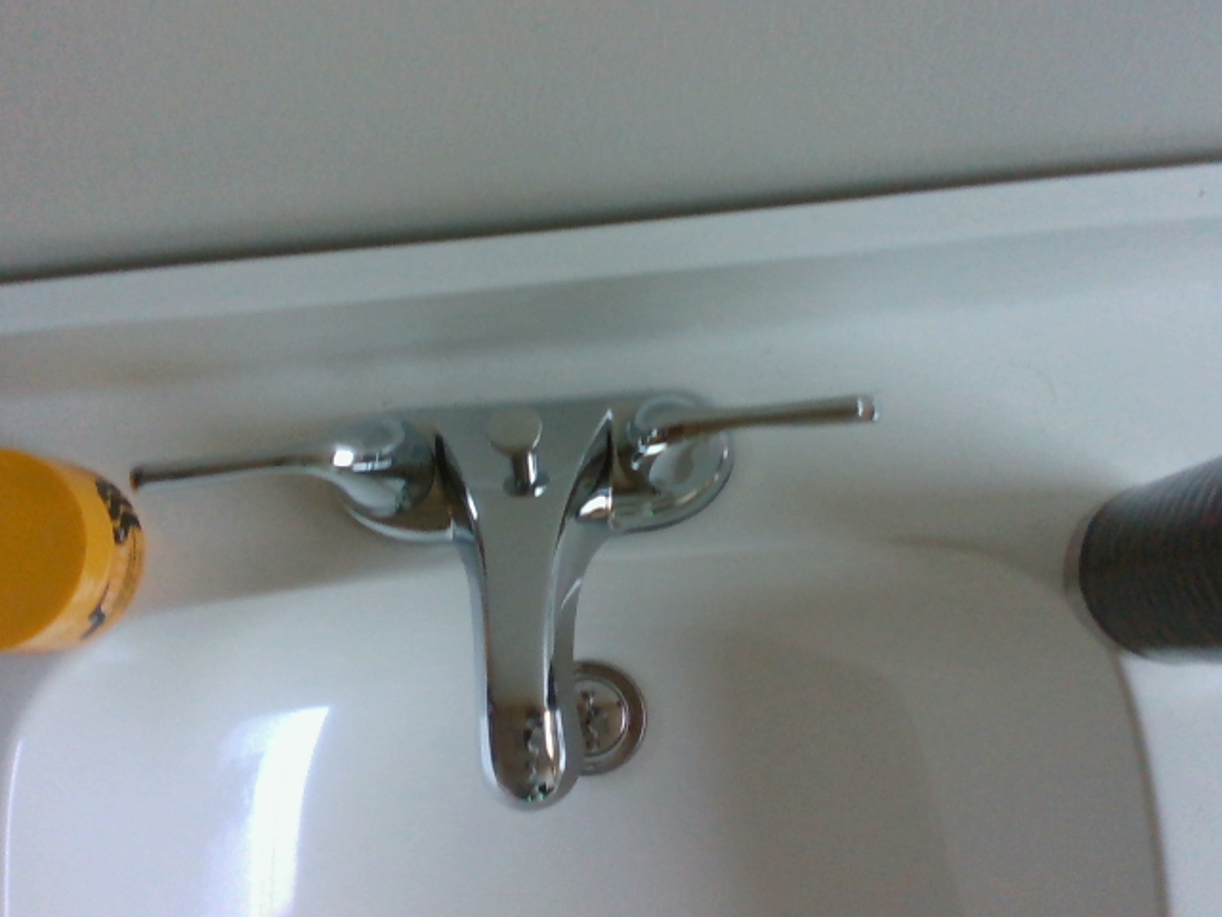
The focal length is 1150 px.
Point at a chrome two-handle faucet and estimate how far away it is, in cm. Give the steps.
Location: (527, 486)
Edges: (501, 407), (526, 807)
Size in the image = sqrt((526 - 501)^2 + (807 - 407)^2) = 401 px
Physical size: about 12.8 cm
Distance from the camera = focal length * physical size / size in the image = 1150 * 12.8 / 401 = 36.7 cm
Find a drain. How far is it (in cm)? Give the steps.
Location: (608, 696)
Edges: (606, 665), (616, 768)
Size in the image = sqrt((616 - 606)^2 + (768 - 665)^2) = 103 px
Physical size: about 3.6 cm
Distance from the camera = focal length * physical size / size in the image = 1150 * 3.6 / 103 = 40.2 cm
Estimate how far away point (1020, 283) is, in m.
0.42
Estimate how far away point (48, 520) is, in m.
0.39
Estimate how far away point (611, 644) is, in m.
0.42
